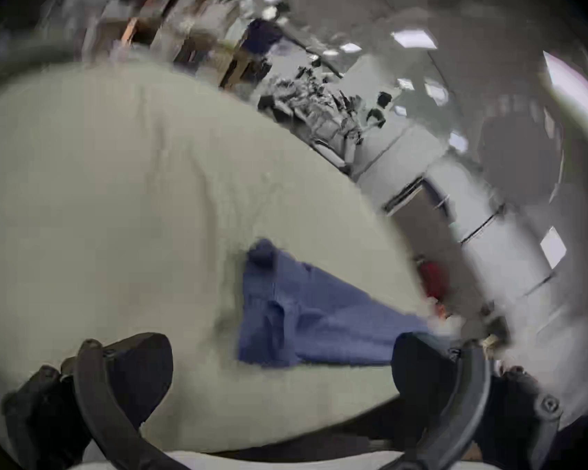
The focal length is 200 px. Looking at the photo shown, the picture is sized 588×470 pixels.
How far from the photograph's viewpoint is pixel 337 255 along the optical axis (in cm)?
40.5

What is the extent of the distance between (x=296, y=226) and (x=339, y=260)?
119mm

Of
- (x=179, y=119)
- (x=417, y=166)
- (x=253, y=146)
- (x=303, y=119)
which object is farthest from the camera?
(x=303, y=119)

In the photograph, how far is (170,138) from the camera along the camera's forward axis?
260 millimetres

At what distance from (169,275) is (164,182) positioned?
123 millimetres

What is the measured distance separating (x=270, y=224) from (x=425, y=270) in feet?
3.451

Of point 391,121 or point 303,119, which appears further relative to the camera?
point 303,119

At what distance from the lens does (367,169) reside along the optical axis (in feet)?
11.357

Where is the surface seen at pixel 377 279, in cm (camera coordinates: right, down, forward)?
(22.9, 12.1, 50.3)

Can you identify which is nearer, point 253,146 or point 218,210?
point 218,210

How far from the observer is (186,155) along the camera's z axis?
0.262m

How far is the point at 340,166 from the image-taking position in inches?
102.52

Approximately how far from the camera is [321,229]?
0.425 meters

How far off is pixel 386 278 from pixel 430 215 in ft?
3.113

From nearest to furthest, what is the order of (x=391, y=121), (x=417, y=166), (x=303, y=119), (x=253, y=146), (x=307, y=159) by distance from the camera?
1. (x=253, y=146)
2. (x=307, y=159)
3. (x=417, y=166)
4. (x=391, y=121)
5. (x=303, y=119)

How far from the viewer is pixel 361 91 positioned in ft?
15.064

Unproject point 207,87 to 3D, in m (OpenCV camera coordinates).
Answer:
(-0.356, -0.631, 0.628)

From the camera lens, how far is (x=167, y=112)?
30.8 cm

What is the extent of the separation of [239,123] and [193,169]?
0.367 metres

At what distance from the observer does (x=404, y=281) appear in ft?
2.458

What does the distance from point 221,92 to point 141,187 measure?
32.08 inches

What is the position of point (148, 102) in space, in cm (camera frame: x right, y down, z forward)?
(-30.8, -29.0, 28.2)

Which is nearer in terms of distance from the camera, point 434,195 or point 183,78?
point 183,78
